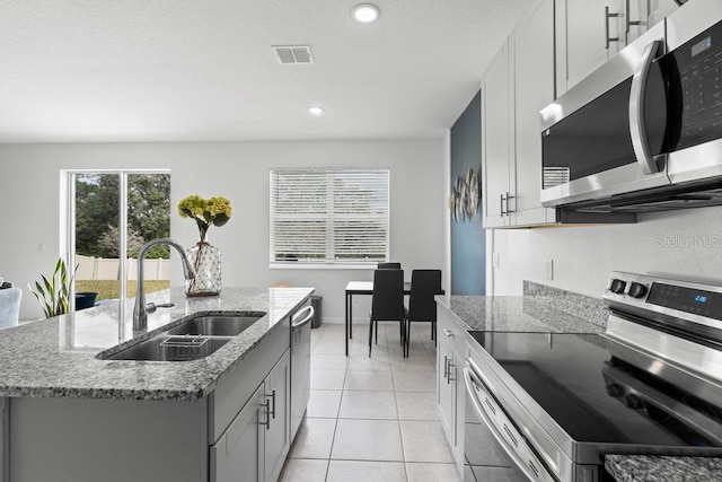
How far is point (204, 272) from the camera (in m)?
2.43
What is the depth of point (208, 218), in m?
2.48
